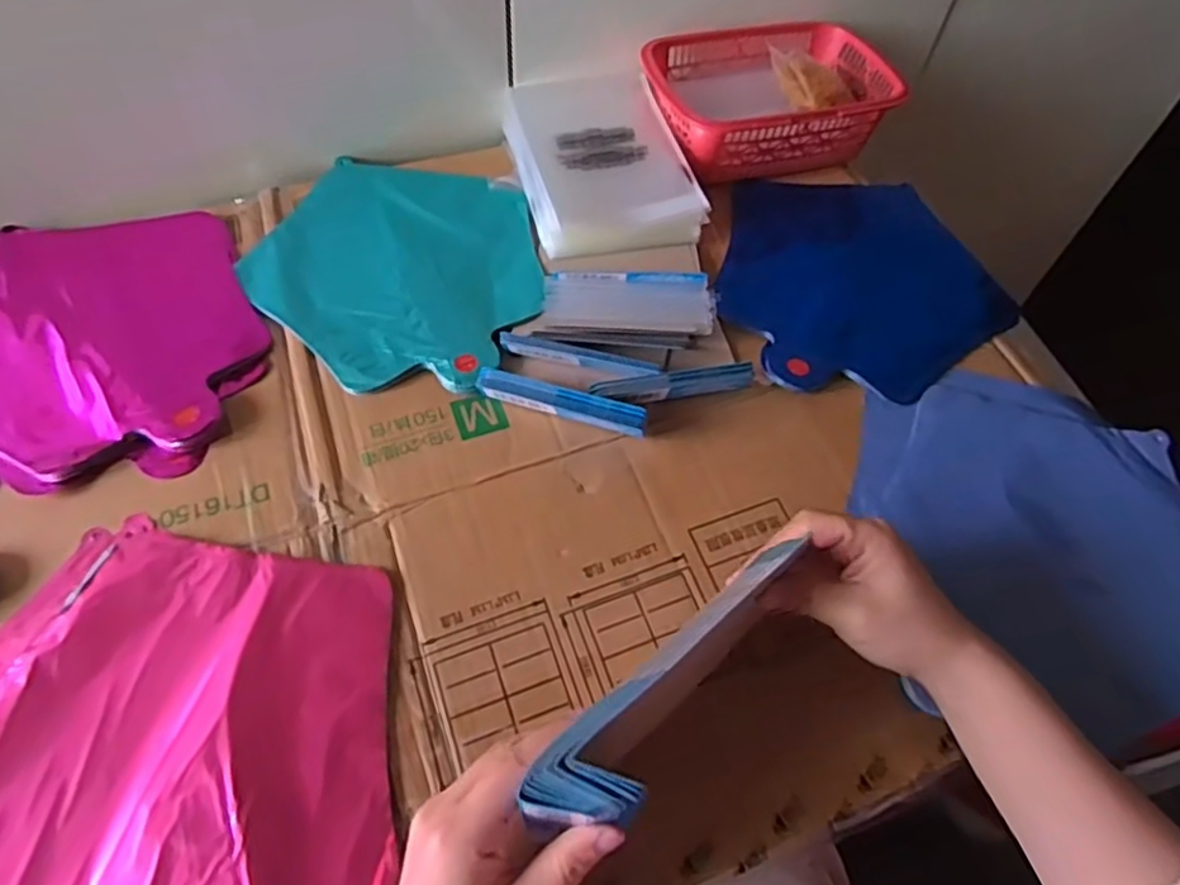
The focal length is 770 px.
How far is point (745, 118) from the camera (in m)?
0.660
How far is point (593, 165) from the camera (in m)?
0.634
